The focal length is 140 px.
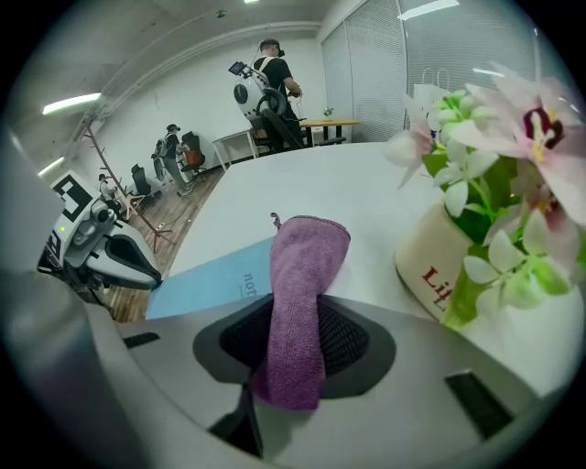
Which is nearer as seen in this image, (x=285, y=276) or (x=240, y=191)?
(x=285, y=276)

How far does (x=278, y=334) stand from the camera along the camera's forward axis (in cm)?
7.6

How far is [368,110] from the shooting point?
1471 mm

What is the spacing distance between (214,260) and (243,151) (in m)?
3.869

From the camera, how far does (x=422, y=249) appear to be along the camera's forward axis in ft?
0.304

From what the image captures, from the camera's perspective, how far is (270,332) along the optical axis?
8.1 cm

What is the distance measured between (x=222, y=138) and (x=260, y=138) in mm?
873

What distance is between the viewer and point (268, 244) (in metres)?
0.171

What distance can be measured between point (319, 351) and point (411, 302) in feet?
0.343

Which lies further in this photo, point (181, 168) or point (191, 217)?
point (181, 168)

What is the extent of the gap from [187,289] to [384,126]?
220.5cm

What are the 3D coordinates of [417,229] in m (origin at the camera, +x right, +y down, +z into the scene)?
(0.115, 0.000, 0.104)

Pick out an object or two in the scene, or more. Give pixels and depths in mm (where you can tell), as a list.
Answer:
- purple cloth [302,275]: 98 mm
- blue notebook [220,279]: 143 mm
- cream pot [439,266]

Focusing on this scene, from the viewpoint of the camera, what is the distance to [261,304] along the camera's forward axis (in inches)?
3.29

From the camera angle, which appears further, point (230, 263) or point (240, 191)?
point (240, 191)

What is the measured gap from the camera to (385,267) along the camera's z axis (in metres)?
0.135

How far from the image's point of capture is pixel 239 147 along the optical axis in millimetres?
3129

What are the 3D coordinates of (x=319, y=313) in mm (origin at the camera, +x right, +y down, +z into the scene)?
(17, 58, 87)
